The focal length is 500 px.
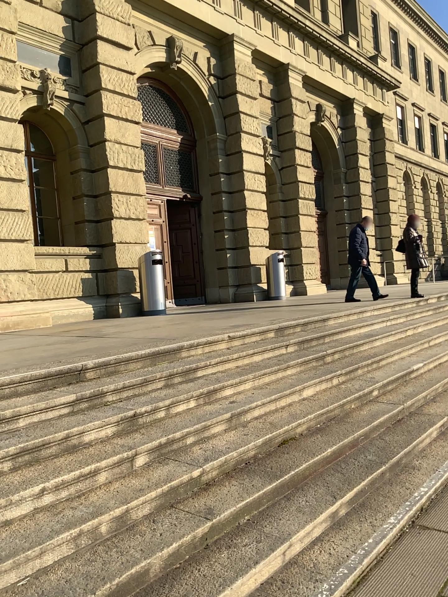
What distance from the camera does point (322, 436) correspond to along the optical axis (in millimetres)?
3756

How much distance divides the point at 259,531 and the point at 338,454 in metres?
1.12

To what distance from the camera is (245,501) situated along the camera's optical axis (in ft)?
9.33

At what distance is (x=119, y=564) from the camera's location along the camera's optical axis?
2.26 m

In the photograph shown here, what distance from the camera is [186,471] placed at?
3.02m

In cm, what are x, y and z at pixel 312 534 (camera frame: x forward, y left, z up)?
(282, -51, -138)

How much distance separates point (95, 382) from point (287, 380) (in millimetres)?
1850

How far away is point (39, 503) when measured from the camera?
8.15ft

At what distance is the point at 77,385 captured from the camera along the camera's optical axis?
363cm

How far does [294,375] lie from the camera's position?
4848 millimetres

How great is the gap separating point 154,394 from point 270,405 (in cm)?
98

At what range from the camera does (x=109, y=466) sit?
2883mm

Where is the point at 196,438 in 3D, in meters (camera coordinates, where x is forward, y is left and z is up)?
(3.39, 0.18, -1.00)

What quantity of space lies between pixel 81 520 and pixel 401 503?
77.4 inches

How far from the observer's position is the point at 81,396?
11.4 feet

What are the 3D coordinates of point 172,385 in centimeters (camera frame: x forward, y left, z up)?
(408, 41, -76)

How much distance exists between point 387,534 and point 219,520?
1.00 m
